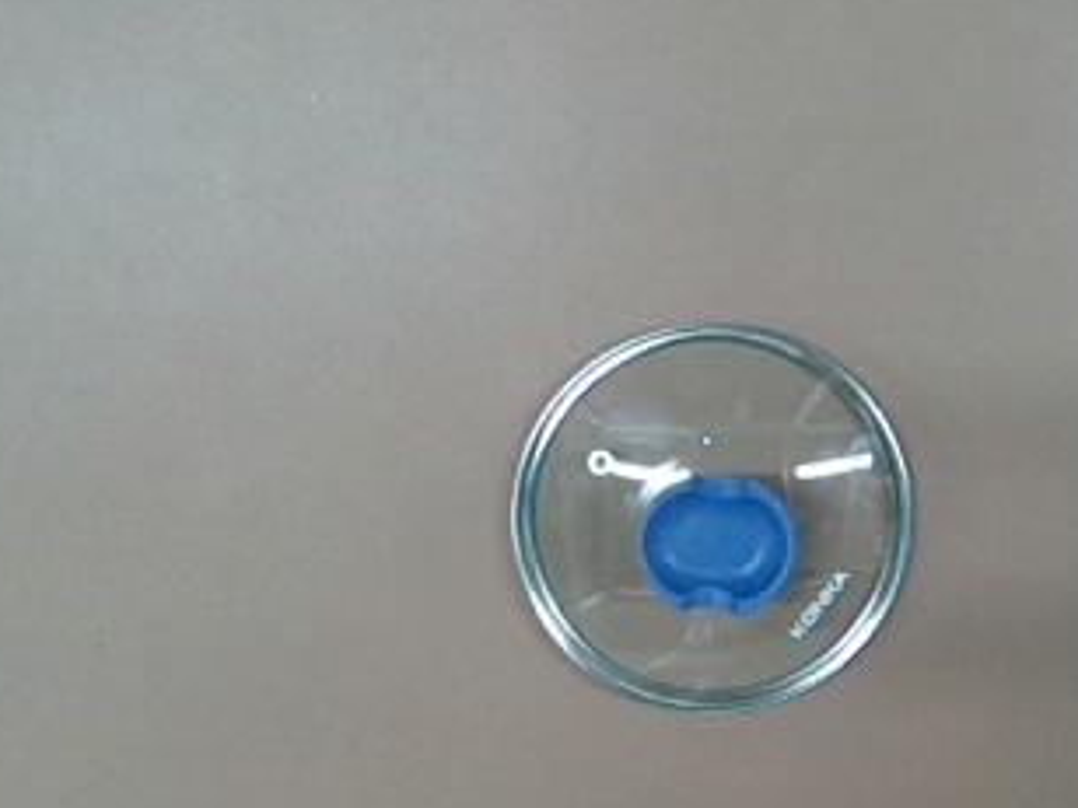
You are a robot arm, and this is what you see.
In the real world, how wide is the blue lid knob at <719, 543> (metres)? 0.060 m.
What is the distance between the camera and the blue lid knob at <719, 543> (metres)? 0.530 m.
